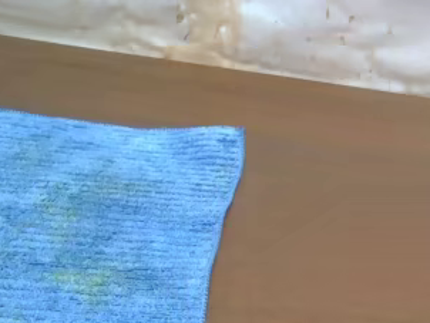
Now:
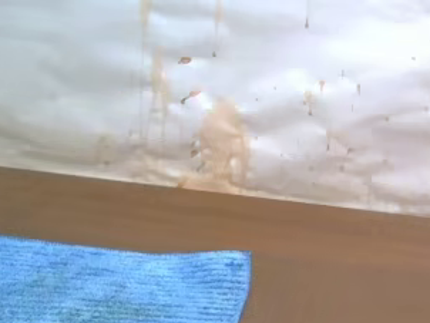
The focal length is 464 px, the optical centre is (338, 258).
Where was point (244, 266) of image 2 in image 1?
[237, 143]
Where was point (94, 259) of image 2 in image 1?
[78, 132]
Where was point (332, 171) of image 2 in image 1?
[332, 43]
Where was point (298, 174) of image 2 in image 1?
[295, 45]
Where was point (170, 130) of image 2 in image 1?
out of view
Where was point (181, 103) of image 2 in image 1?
out of view
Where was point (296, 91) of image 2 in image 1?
out of view
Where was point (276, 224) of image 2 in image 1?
[272, 100]
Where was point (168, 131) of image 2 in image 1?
out of view
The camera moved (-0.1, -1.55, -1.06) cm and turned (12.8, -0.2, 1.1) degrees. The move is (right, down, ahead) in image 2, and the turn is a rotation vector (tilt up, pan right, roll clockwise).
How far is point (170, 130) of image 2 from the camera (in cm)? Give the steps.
In image 1: out of view, so can't triangulate
Estimated depth ≈ 59.6 cm
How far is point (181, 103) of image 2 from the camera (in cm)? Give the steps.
In image 1: out of view, so can't triangulate
Estimated depth ≈ 58.1 cm
